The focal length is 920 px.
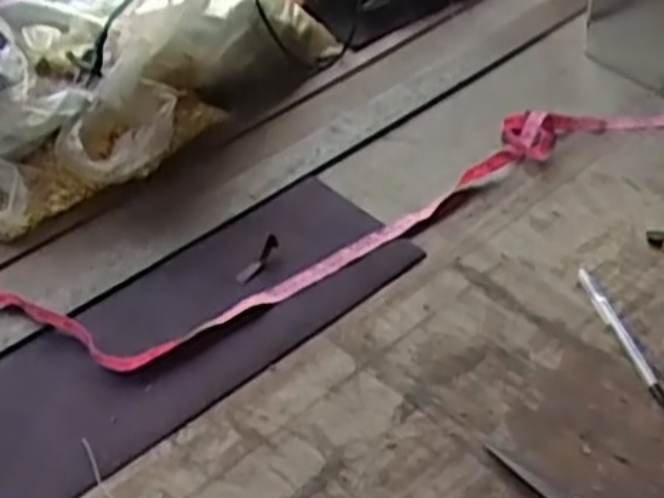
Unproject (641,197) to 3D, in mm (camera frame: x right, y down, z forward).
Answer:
(299, -50, 883)

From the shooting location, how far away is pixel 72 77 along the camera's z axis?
93.9cm

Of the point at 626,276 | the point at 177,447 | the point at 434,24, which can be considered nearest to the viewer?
the point at 177,447

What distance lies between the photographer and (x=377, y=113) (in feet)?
3.220

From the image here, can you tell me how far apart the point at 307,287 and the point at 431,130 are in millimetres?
245

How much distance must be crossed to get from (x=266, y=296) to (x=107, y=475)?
19.9cm

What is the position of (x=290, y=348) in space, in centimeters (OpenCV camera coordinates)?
(-3.4, 8.3, 76.8)

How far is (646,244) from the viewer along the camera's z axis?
0.836 m

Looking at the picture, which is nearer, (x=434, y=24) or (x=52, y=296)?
(x=52, y=296)

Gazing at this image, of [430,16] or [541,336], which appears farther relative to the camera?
[430,16]

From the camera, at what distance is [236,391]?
2.446 feet

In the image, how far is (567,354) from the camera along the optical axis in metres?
0.749

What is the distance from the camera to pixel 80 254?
88.0cm

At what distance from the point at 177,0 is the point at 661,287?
21.07 inches

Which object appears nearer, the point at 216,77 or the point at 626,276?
the point at 626,276

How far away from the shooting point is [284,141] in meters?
0.994

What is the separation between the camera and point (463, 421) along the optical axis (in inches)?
27.98

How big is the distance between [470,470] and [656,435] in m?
0.143

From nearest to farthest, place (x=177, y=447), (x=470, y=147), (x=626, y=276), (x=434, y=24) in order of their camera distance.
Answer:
1. (x=177, y=447)
2. (x=626, y=276)
3. (x=470, y=147)
4. (x=434, y=24)

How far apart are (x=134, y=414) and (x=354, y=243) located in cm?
24.9

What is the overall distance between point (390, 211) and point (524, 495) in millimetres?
323

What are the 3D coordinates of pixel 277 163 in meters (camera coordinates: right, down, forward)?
(-0.056, -0.089, 0.956)

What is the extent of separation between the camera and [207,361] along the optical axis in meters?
0.770
